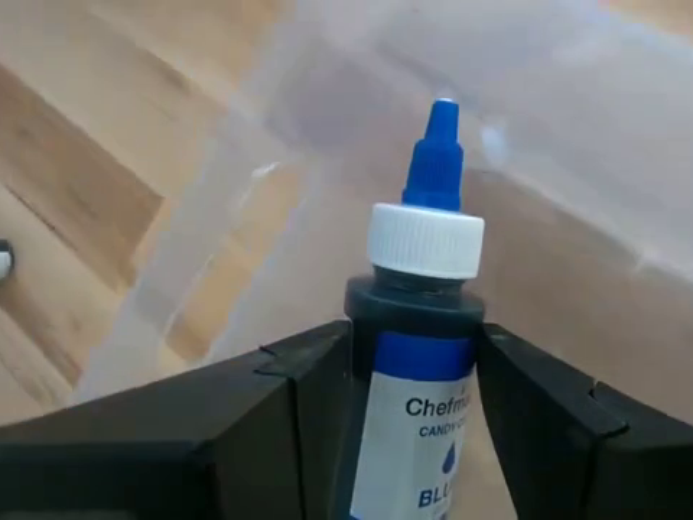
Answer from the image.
**in gripper frame, up/down to the white collar at pixel (426, 243)? Use millimeters. Roughly is fine.**
26 millimeters up

**How far off is the food coloring bottle at pixel (419, 360) from the hand's fingertips? Use millimeters. Roughly is fine.**
Approximately 14 millimeters

